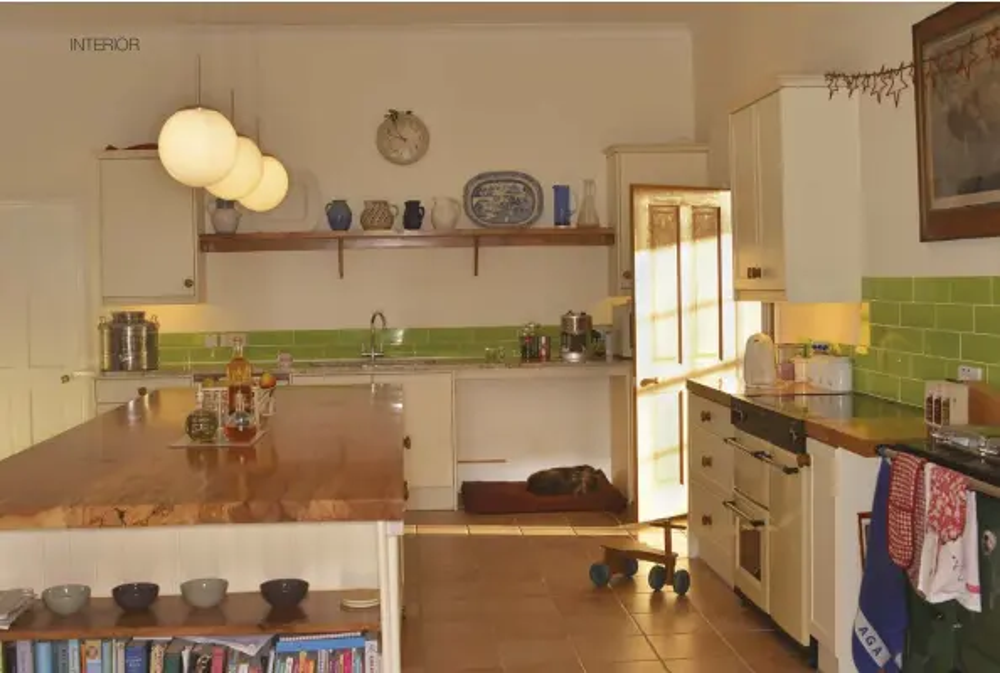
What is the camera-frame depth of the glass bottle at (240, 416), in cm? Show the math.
Edge pixels: (240, 389), (239, 443)
Physical size across the view ≈ 17.7 cm
Size in the image = √((240 - 239)² + (443 - 389)²) = 54 px
Focal length ≈ 1230 px
Depth = focal length × physical size / size in the image = 1230 × 17.7 / 54 = 403.2 cm
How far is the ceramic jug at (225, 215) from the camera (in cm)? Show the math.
Edge pixels: (225, 199), (225, 233)
Physical size across the view ≈ 21.1 cm
Size in the image = 233 - 199 = 34 px
Depth = focal length × physical size / size in the image = 1230 × 21.1 / 34 = 763.3 cm
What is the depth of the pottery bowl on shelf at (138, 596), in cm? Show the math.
Edge pixels: (112, 597), (158, 596)
Physical size across the view ≈ 11.5 cm
Size in the image = √((158 - 112)² + (597 - 596)²) = 46 px
Depth = focal length × physical size / size in the image = 1230 × 11.5 / 46 = 307.5 cm
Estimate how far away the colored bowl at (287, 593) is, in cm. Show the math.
Edge pixels: (260, 592), (308, 592)
Physical size across the view ≈ 12.1 cm
Size in the image = 308 - 260 = 48 px
Depth = focal length × physical size / size in the image = 1230 × 12.1 / 48 = 310.1 cm
